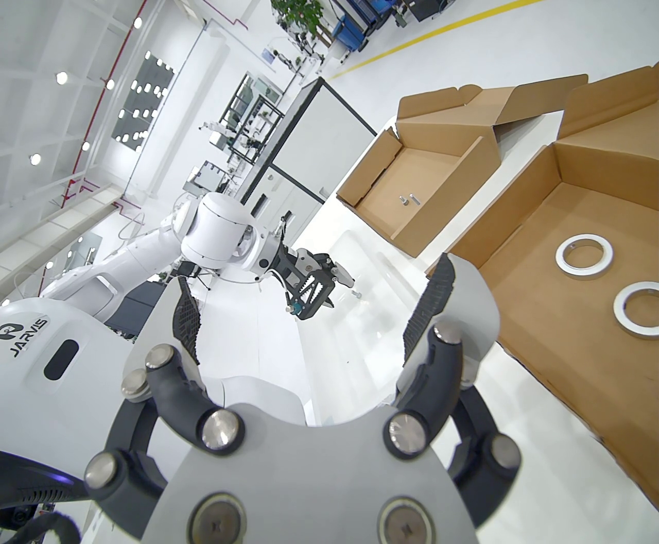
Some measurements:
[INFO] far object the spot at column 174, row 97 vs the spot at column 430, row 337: The spot at column 174, row 97
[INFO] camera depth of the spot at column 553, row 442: 0.7 feet
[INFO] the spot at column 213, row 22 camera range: 13.8 feet
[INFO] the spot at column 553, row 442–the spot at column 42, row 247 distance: 20.0 feet
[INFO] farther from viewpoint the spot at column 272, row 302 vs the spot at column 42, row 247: The spot at column 42, row 247
